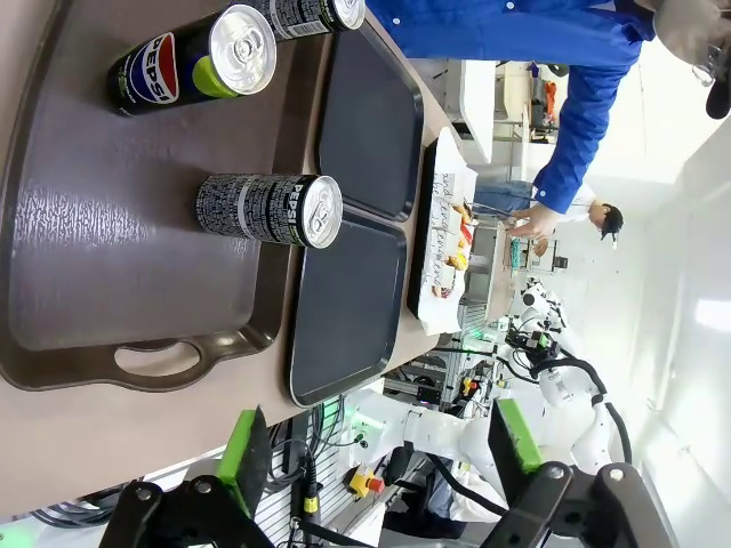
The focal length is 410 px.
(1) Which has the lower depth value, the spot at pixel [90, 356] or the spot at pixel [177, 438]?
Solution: The spot at pixel [90, 356]
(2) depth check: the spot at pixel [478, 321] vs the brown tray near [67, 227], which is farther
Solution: The spot at pixel [478, 321]
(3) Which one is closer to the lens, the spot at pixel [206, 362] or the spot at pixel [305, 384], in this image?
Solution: The spot at pixel [206, 362]
